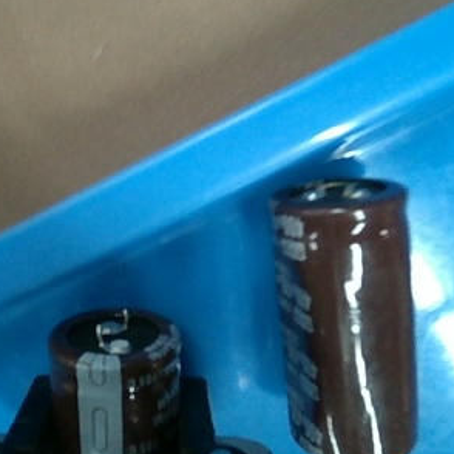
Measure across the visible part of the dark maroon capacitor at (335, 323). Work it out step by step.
Real size ≈ 2.8 cm
Endpoints: (283, 327), (413, 319)
Apparent size = sqrt((413 - 283)^2 + (327 - 319)^2) = 130 px
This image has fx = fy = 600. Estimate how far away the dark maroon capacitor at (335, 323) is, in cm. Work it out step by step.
Depth = focal length * real size / apparent size = 600 * 2.8 / 130 = 12.9 cm
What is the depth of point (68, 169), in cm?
14.8
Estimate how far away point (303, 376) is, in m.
0.14
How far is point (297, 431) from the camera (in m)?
0.14
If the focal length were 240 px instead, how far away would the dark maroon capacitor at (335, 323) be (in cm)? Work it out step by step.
Depth = focal length * real size / apparent size = 240 * 2.8 / 130 = 5.2 cm
